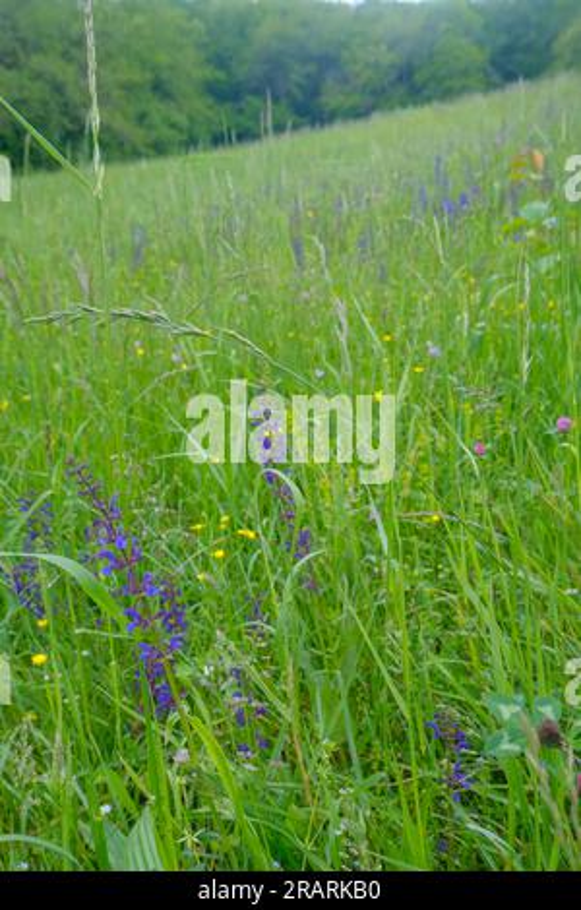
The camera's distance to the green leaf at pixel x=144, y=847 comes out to 1.2m.
